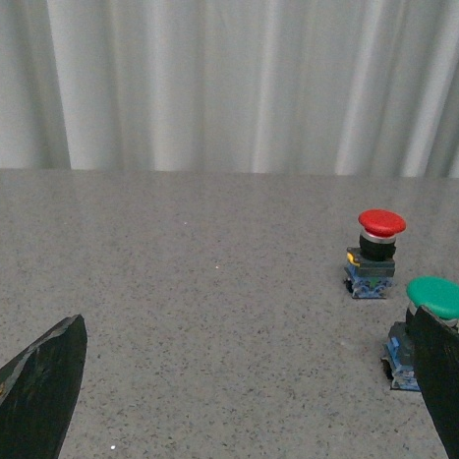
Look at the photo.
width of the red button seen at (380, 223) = 3.6cm.
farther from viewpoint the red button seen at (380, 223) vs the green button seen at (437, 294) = The red button.
